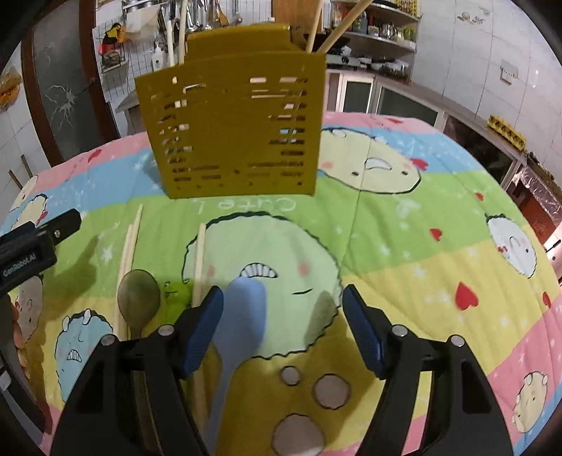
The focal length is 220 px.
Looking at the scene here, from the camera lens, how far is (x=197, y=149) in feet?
0.542

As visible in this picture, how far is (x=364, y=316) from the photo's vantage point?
87 mm

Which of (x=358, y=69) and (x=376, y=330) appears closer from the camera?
(x=376, y=330)

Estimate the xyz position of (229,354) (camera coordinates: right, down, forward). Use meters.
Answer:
(-0.030, 0.073, 0.110)

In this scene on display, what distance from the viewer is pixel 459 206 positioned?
18.3 centimetres

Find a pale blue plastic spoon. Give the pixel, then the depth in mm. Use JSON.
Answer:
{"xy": [239, 326], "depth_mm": 121}

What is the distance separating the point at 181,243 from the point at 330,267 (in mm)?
117

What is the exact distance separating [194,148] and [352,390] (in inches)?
8.26

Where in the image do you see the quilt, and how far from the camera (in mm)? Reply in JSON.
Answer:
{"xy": [403, 245], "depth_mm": 157}

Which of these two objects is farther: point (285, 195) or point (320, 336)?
point (285, 195)

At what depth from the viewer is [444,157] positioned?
25.2 cm

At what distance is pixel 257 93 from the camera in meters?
0.134

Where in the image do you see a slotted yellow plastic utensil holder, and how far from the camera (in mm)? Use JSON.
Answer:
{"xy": [235, 129], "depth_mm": 155}

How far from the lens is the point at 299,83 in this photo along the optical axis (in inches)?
5.10

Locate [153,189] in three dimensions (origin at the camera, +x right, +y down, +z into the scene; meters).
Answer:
(-0.143, -0.046, 0.208)

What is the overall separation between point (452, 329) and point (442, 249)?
72 millimetres

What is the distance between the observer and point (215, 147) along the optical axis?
0.542 feet

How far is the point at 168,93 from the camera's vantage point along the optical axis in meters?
0.125

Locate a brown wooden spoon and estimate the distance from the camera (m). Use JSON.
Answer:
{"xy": [139, 299], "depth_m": 0.118}

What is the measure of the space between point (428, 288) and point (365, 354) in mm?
92

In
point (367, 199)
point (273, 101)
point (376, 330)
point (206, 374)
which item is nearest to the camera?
point (376, 330)
